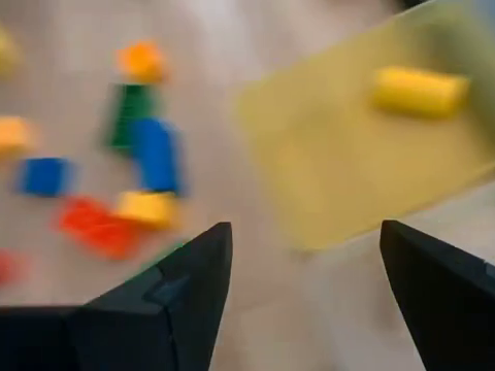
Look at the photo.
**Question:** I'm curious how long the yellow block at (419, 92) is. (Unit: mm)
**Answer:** 71 mm.

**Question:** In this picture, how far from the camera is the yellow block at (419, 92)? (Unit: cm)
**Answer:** 26.3 cm.

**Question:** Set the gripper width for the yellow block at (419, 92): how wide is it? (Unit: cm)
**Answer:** 3.3 cm.

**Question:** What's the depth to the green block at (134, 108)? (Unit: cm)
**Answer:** 30.2 cm.

